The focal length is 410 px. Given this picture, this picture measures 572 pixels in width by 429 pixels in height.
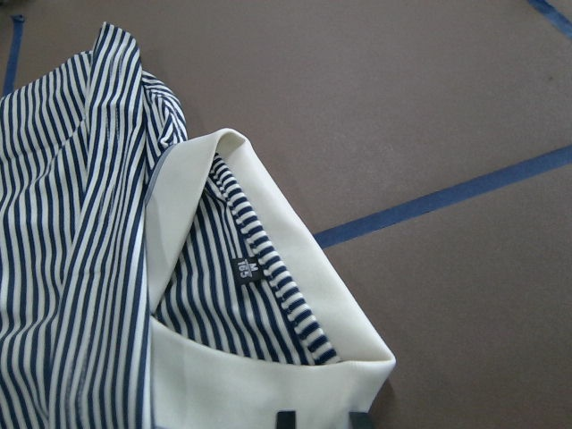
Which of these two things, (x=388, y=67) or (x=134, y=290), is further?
(x=388, y=67)

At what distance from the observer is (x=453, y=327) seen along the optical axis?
20.7 cm

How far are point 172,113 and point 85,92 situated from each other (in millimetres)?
73

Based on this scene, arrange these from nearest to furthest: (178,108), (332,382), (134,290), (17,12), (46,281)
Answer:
(332,382)
(134,290)
(46,281)
(178,108)
(17,12)

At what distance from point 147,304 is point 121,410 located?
0.048 meters

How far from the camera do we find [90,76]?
30.4 centimetres

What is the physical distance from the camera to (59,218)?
24.8cm

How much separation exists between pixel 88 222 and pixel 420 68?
0.247m

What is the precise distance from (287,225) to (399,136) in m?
0.105

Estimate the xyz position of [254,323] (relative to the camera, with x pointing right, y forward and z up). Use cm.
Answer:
(-1.6, 20.0, -5.4)

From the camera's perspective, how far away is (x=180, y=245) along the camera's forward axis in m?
0.222

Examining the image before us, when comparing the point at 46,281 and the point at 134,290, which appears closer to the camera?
the point at 134,290

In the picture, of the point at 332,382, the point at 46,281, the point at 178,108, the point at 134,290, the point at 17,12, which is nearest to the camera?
the point at 332,382

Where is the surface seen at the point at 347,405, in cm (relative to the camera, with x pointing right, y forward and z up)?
(2.6, 17.9, -8.3)

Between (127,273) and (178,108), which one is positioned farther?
(178,108)

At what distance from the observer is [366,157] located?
0.869ft

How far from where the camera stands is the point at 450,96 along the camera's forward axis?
0.284m

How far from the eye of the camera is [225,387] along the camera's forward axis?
189mm

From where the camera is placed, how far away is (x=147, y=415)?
0.179 metres

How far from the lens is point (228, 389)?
0.189 metres

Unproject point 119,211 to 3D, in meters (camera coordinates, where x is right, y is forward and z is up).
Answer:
(-0.095, 0.235, 0.001)

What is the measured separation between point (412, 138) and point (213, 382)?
18.8 centimetres

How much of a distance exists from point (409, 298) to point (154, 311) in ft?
0.430
